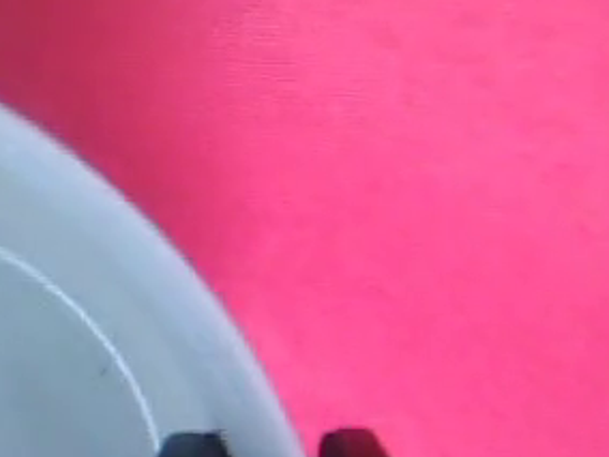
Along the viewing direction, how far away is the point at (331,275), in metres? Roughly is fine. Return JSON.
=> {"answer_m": 0.14}
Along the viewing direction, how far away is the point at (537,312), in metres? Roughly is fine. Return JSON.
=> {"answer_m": 0.14}
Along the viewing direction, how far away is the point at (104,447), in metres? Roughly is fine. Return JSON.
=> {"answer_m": 0.14}
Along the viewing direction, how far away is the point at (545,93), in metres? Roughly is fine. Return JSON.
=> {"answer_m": 0.13}
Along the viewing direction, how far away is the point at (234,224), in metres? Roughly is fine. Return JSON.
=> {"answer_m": 0.14}
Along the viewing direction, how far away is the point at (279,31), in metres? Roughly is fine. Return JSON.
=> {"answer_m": 0.13}
